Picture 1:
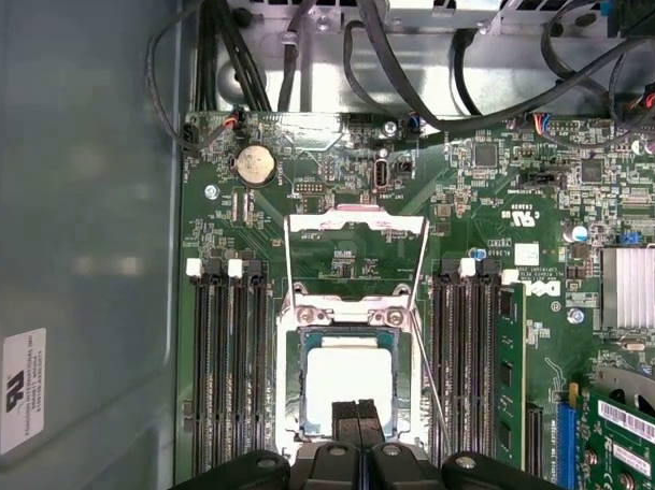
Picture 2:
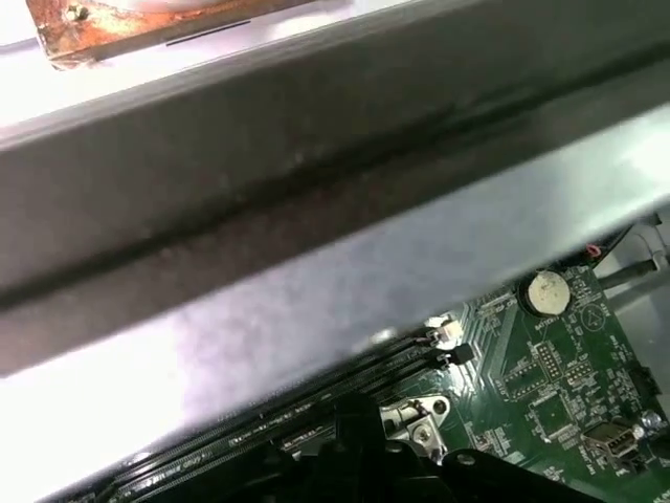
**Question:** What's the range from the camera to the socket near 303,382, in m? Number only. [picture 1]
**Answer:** 0.218

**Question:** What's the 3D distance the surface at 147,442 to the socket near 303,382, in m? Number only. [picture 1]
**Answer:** 0.078

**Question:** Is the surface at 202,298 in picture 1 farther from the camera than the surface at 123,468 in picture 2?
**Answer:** Yes

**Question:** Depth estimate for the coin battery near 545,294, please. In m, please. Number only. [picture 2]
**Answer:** 0.181

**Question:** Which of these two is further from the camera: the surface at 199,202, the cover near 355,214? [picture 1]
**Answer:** surface at 199,202

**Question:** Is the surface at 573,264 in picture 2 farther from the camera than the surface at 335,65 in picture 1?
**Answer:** No

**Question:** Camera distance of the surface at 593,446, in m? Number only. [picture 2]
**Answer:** 0.178

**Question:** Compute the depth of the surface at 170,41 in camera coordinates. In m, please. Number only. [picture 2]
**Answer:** 0.204

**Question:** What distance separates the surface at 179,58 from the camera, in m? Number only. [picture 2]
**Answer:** 0.204

